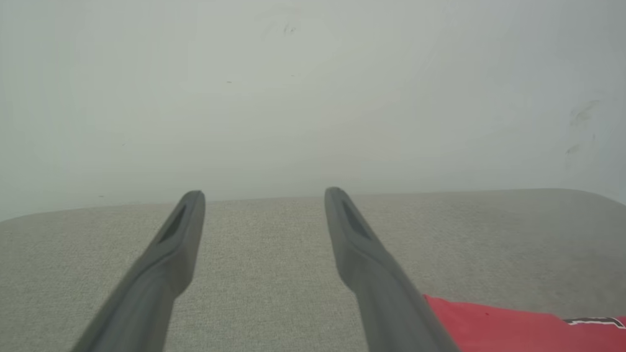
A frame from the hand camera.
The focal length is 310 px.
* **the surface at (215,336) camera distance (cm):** 25.4
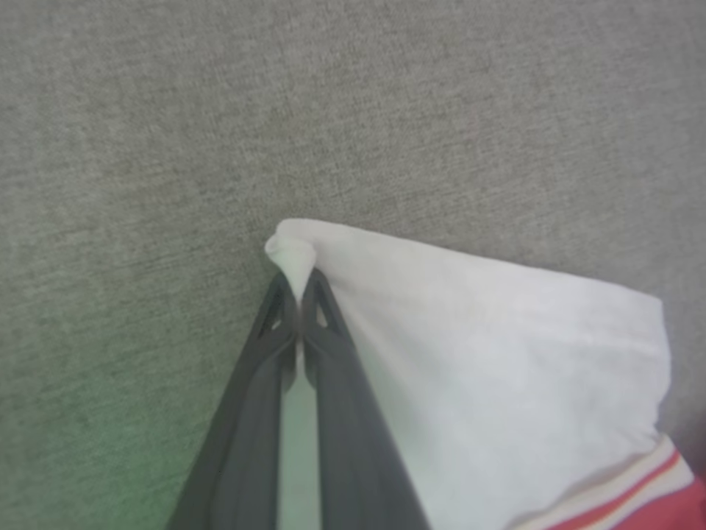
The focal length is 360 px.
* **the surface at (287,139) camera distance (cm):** 8.9
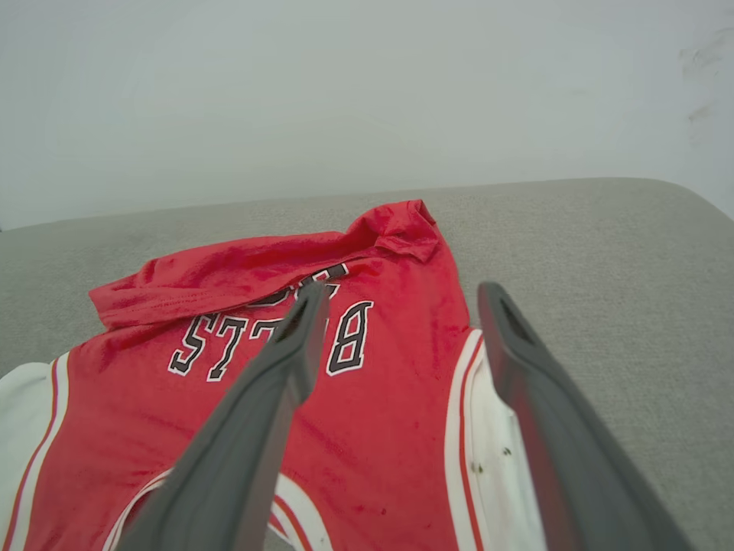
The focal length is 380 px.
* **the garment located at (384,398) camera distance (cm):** 24.7
